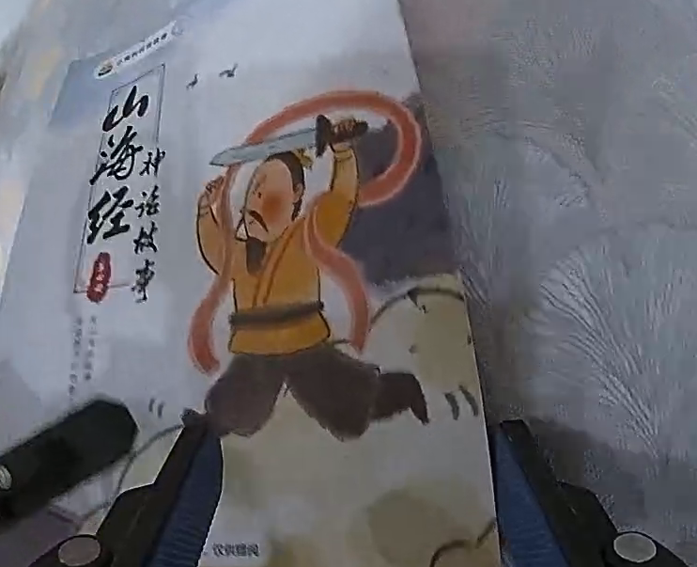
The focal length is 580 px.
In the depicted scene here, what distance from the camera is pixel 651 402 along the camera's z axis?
0.326 feet

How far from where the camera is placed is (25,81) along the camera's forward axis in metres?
0.390

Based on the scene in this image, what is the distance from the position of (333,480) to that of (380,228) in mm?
63

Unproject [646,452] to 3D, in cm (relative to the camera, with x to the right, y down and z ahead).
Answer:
(5.8, 3.3, 9.8)

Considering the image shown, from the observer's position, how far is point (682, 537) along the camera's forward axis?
0.090 metres

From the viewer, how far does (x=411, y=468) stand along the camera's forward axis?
4.95 inches

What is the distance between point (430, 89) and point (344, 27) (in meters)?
0.041

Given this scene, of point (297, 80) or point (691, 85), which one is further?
point (297, 80)

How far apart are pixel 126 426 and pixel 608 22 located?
0.158 m

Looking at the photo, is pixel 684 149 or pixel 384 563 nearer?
pixel 684 149

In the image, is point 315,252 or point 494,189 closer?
point 494,189

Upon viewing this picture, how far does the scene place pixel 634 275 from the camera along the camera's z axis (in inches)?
4.16

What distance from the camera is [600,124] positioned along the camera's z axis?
0.113 meters

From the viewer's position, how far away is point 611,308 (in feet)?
0.353

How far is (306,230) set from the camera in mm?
155

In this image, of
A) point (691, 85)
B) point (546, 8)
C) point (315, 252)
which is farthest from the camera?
point (315, 252)

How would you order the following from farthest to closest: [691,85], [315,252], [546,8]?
[315,252]
[546,8]
[691,85]

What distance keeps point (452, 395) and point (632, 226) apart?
0.173 feet

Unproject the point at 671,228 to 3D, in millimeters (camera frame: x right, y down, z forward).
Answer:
(64, -11, 102)

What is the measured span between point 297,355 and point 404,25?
0.095 metres

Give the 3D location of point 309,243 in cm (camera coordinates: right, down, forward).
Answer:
(-1.0, -1.1, 15.4)

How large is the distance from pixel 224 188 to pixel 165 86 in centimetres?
7.3

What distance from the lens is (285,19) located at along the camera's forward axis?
18.1 centimetres
